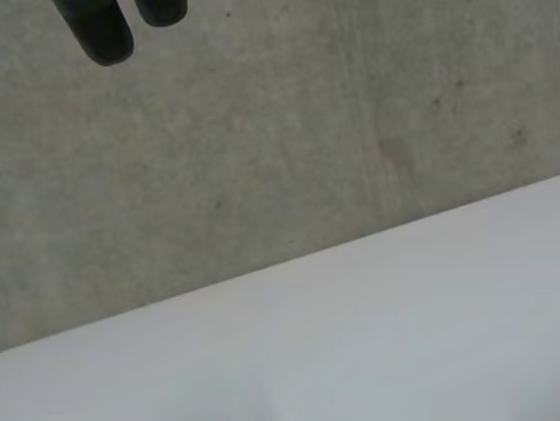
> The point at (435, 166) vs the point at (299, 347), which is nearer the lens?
From the camera's viewpoint, the closer of the point at (435, 166) and the point at (299, 347) is the point at (299, 347).
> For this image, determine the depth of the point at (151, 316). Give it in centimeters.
Measured from the camera, the point at (151, 316) is 72.6 cm away.
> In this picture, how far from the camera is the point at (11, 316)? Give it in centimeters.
The point at (11, 316) sits 73.7 cm from the camera.
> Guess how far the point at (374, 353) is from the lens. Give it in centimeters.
Relative to the camera, the point at (374, 353) sits at a depth of 56.8 cm.
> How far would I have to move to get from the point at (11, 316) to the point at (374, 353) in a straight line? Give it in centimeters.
The direct distance between the point at (11, 316) and the point at (374, 353) works out to 45.0 cm.
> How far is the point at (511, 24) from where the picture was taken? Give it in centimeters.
Measured from the camera, the point at (511, 24) is 72.8 cm away.
